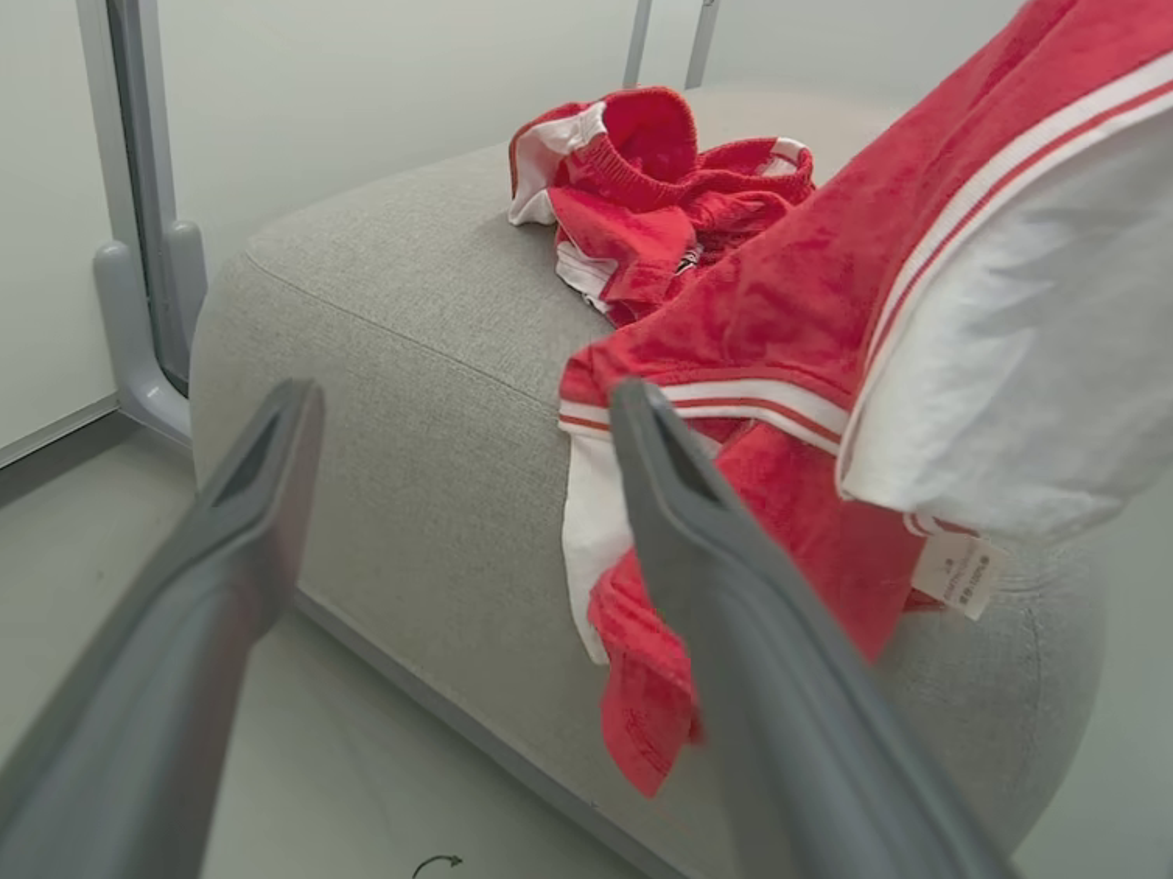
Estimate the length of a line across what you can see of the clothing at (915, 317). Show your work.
True span ≈ 12.8 cm
Endpoints: (816, 191), (1082, 528)
Apparent span = √((1082 - 816)² + (528 - 191)²) = 429 px
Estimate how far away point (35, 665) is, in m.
0.60
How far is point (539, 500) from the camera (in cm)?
38.2
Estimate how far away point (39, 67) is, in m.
0.61
